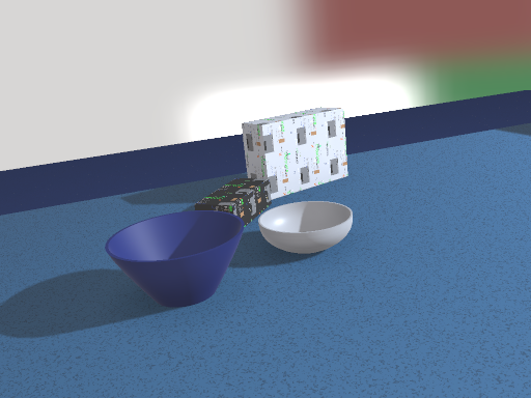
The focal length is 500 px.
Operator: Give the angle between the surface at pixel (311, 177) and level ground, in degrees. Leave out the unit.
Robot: 90
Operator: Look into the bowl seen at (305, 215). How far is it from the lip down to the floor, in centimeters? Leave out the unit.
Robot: 3
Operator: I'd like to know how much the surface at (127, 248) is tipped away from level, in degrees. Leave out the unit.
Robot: 62
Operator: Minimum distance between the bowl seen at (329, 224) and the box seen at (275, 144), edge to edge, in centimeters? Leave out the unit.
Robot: 12
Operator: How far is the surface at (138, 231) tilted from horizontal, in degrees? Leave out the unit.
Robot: 65
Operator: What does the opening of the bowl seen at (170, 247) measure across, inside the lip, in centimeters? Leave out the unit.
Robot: 11
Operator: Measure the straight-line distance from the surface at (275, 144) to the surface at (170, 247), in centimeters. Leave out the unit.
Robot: 25
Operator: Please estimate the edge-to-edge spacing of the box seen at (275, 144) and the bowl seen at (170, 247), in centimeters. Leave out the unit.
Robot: 20
